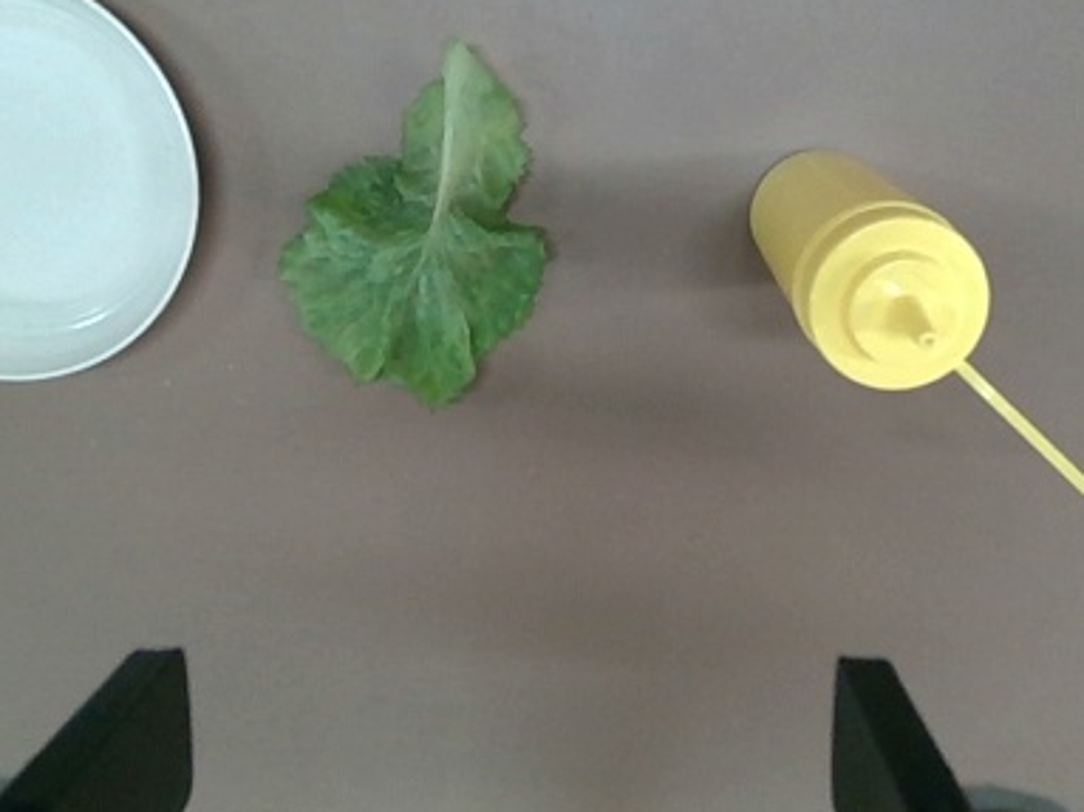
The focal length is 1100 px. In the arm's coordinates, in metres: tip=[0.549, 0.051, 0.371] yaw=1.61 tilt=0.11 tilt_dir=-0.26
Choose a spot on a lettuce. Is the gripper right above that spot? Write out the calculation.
Lettuce: at (417, 241)
Spot straight below the gripper: (589, 238)
Error right in the picture ≈ -0.080 m
Error up in the picture ≈ 0.003 m
Picture right, in the arm's axes = (cos(yaw), sin(yaw)) = (cos(1.61), sin(1.61)) = (-0.039, 0.999)
Picture up, in the arm's axes = (-sin(yaw), cos(yaw)) = (-0.999, -0.039)
Move = error right × picture right + error up × picture up = -0.080 × (-0.039, 0.999) + 0.003 × (-0.999, -0.039) = (0.000, -0.080) m
Target = tip + move = (0.549, 0.051) + (0.000, -0.080) = (0.549, -0.029) m
Length of the move = √(0.000² + (-0.080)²) = 0.080 m
Lined up (within 0.02 m)? 0.080 ≥ 0.02, so no
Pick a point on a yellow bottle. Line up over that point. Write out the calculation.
Yellow bottle: at (873, 270)
Spot straight below the gripper: (589, 238)
Error right in the picture ≈ 0.098 m
Error up in the picture ≈ 0.019 m, after correcting for the viewing angle (in raw pixels, the point is below the landing spot)
Picture right, in the arm's axes = (cos(yaw), sin(yaw)) = (cos(1.61), sin(1.61)) = (-0.039, 0.999)
Picture up, in the arm's axes = (-sin(yaw), cos(yaw)) = (-0.999, -0.039)
Move = error right × picture right + error up × picture up = 0.098 × (-0.039, 0.999) + 0.019 × (-0.999, -0.039) = (-0.023, 0.097) m
Target = tip + move = (0.549, 0.051) + (-0.023, 0.097) = (0.526, 0.148) m
Length of the move = √((-0.023)² + 0.097²) = 0.100 m
Lined up to begin with (within 0.02 m)? 0.100 ≥ 0.02, so no
